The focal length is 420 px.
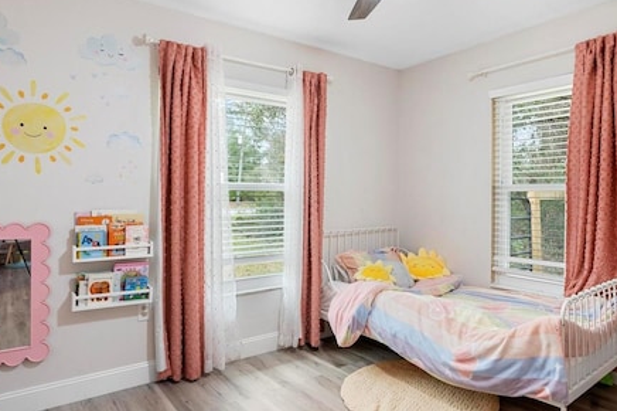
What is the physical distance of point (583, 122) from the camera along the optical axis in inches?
104

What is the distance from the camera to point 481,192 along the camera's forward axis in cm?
342

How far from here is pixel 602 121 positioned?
8.36 ft

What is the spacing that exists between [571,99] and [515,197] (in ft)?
2.70

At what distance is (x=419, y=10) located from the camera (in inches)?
114

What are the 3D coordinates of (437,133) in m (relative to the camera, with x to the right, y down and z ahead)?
(1.20, -0.66, 3.81)

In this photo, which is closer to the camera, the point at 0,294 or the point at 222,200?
the point at 0,294

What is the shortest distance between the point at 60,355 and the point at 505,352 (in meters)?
2.56

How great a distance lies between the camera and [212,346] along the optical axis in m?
3.06

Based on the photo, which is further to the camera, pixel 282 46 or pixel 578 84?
pixel 282 46

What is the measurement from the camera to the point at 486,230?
338 cm

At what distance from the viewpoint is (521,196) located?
10.6 ft

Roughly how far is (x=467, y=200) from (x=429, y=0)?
163 cm

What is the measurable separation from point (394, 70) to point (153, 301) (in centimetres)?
305

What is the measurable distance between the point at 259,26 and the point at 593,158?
2529mm

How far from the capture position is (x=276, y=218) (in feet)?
11.5

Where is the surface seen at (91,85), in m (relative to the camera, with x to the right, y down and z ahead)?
(-1.33, -0.74, 2.73)

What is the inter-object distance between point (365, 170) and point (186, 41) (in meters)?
1.87

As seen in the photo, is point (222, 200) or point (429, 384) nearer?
point (429, 384)

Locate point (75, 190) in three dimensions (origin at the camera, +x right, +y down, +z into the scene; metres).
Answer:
(-1.41, -0.09, 2.69)

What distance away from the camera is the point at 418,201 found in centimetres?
399
